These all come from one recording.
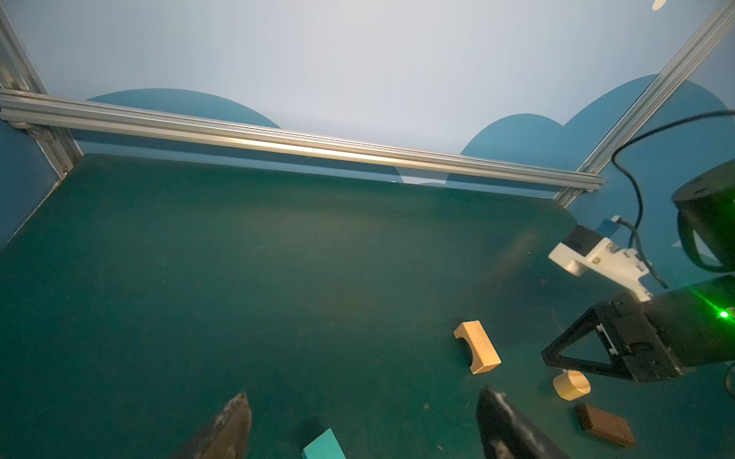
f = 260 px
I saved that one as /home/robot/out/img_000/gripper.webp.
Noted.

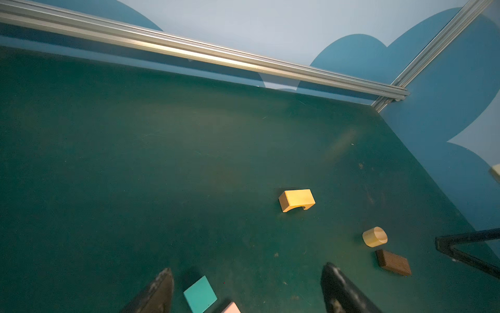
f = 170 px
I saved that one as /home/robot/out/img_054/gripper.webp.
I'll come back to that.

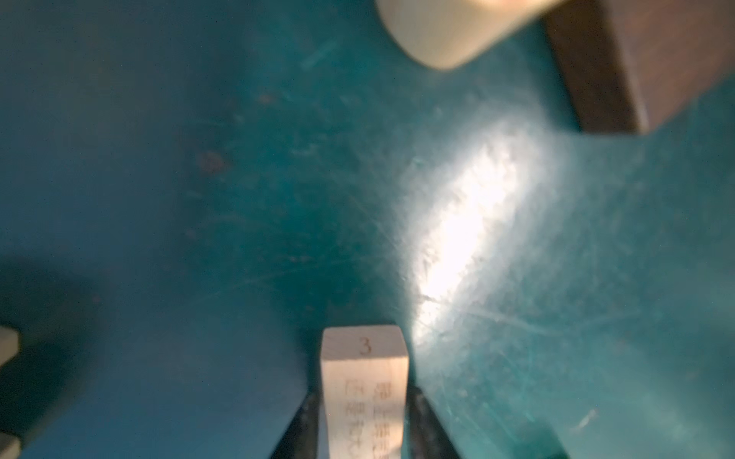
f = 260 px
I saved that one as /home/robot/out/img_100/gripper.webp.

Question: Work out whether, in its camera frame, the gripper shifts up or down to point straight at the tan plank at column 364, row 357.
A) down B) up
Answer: B)

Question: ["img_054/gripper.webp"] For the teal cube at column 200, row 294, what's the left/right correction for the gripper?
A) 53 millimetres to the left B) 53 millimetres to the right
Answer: A)

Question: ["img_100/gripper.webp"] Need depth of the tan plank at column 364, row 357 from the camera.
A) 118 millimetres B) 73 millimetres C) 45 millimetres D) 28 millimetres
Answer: B)

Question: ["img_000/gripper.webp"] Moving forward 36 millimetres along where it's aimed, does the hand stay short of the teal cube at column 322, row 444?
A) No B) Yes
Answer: B)

